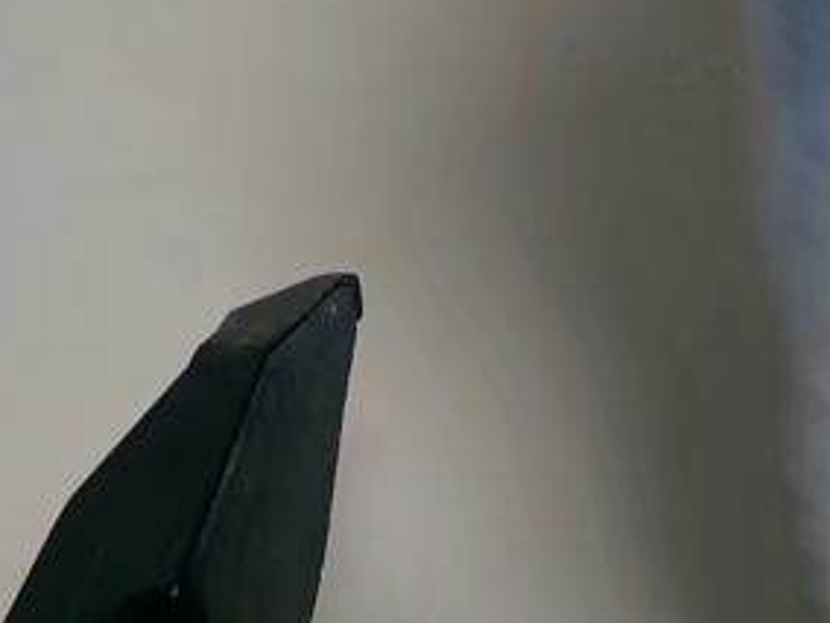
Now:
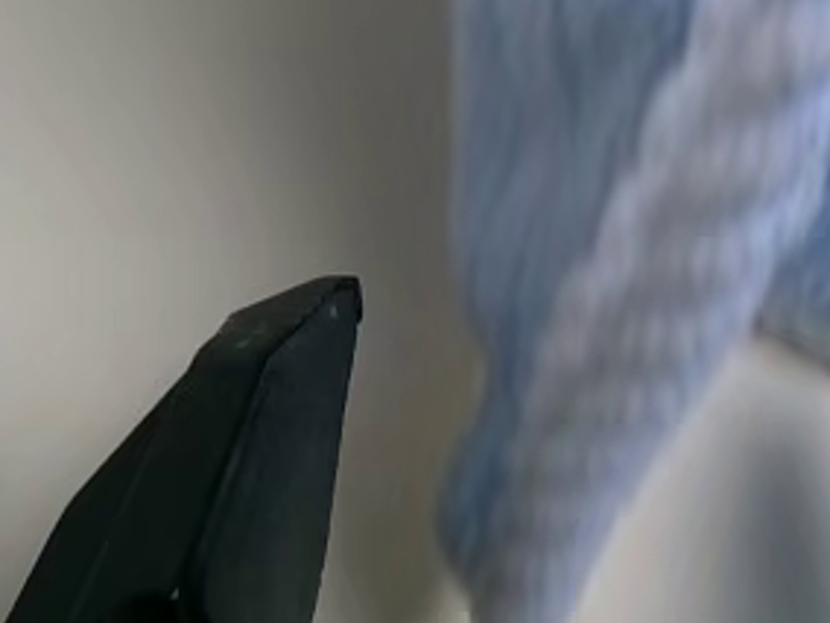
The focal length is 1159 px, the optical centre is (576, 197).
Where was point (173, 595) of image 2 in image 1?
on the gripper
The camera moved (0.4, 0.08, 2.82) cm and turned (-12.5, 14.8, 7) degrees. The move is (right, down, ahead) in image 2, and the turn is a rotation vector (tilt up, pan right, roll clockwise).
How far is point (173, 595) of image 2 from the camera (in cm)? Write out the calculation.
In image 1: it moves with the camera, so can't triangulate
Estimated depth ≈ 6.9 cm
